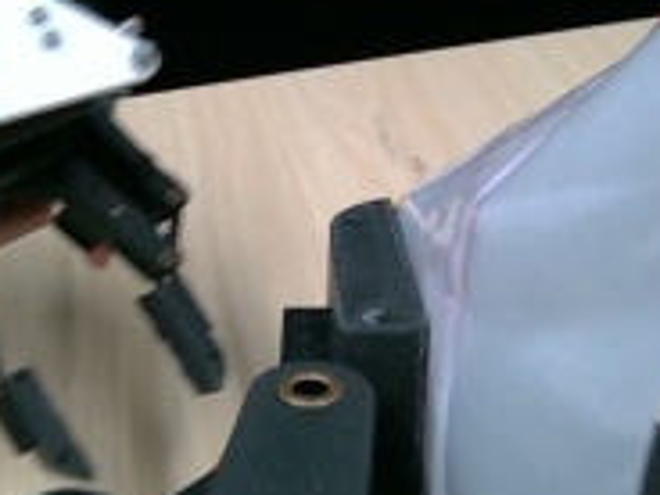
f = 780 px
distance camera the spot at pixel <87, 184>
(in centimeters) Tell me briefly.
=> Approximately 24.7 cm.
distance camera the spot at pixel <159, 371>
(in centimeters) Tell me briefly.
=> Approximately 33.8 cm.
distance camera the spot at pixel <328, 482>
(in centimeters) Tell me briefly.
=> Approximately 6.1 cm.
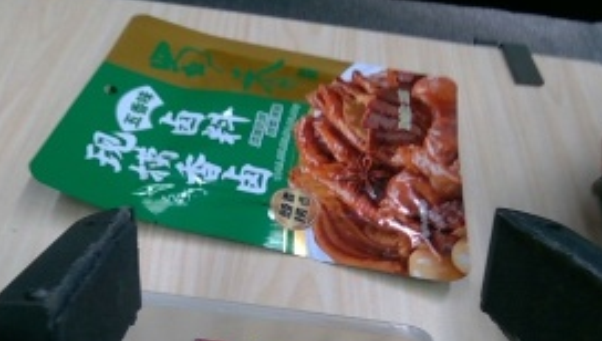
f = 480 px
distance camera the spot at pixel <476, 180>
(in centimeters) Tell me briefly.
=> Approximately 29.7 cm.
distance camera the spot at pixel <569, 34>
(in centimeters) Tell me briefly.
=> Approximately 168.5 cm.
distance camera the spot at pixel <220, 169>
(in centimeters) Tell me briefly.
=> Approximately 25.5 cm.
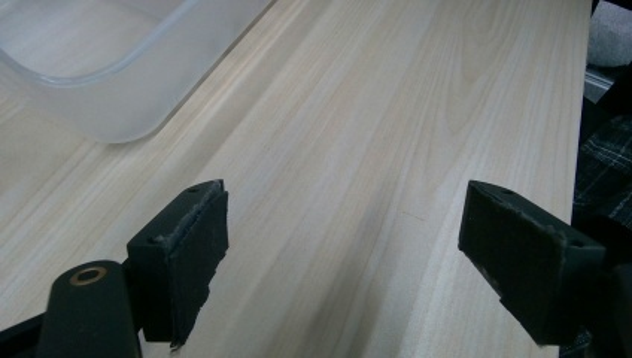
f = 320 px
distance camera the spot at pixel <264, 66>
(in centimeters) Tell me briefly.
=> Approximately 18.6 cm.
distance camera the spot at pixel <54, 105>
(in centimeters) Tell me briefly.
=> Approximately 11.5 cm.
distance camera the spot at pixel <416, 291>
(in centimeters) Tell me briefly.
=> Approximately 13.9 cm.
